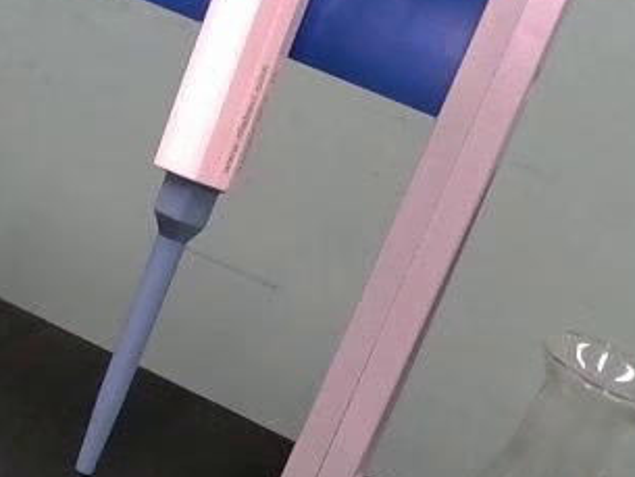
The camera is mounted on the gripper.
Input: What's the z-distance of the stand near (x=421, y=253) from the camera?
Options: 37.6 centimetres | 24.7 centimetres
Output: 24.7 centimetres
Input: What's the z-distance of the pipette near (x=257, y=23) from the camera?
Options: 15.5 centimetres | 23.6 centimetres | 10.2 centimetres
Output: 23.6 centimetres
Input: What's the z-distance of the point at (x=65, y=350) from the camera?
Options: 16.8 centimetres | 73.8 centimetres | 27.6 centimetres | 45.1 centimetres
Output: 45.1 centimetres
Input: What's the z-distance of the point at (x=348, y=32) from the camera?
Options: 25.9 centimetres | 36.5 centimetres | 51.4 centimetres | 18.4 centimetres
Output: 25.9 centimetres
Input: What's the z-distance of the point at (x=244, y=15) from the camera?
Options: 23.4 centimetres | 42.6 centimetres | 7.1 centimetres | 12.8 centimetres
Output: 23.4 centimetres
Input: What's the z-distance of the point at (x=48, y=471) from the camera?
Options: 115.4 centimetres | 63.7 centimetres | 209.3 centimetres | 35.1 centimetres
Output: 35.1 centimetres
